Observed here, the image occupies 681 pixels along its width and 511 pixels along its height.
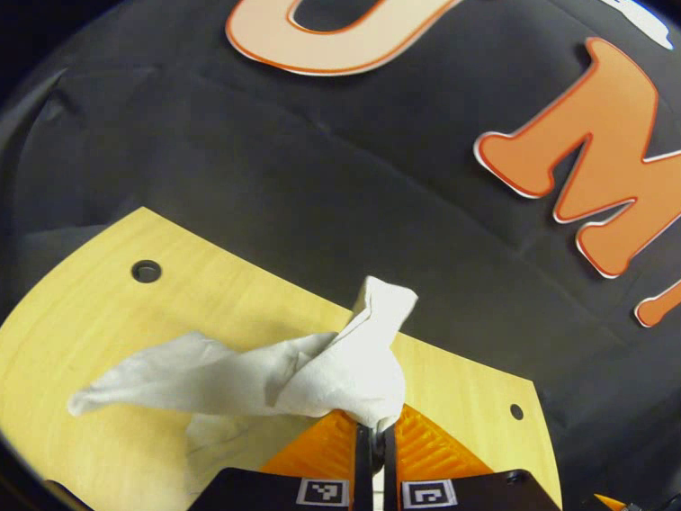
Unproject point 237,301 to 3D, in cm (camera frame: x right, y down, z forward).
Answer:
(-19.2, 9.3, 50.4)

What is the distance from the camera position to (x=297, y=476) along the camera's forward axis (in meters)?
0.063

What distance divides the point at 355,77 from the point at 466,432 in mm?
691

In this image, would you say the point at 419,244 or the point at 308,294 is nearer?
the point at 419,244

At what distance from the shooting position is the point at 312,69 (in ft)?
0.924

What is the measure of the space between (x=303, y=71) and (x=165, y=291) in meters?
0.442

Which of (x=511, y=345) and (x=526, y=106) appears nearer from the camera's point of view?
(x=526, y=106)

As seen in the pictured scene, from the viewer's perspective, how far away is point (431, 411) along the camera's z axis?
1.478 feet

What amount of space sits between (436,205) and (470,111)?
15.3 centimetres

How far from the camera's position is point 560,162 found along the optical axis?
0.268m

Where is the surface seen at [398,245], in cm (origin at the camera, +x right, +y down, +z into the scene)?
(8.7, -1.9, 43.3)

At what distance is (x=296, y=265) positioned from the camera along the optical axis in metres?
0.522

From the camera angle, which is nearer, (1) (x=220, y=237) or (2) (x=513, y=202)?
(2) (x=513, y=202)

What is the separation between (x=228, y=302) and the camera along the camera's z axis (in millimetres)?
492

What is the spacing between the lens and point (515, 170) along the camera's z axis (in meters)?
0.299

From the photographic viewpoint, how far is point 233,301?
499mm

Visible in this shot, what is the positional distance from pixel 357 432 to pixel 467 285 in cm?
41.6

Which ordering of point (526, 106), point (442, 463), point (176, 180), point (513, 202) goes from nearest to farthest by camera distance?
point (442, 463)
point (526, 106)
point (513, 202)
point (176, 180)

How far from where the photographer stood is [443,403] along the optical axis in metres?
0.477

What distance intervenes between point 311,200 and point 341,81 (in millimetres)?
198

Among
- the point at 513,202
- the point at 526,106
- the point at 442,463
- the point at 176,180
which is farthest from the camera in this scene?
the point at 176,180

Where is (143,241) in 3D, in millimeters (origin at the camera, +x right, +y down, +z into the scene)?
(-395, -40, 478)

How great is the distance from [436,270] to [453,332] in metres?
0.205
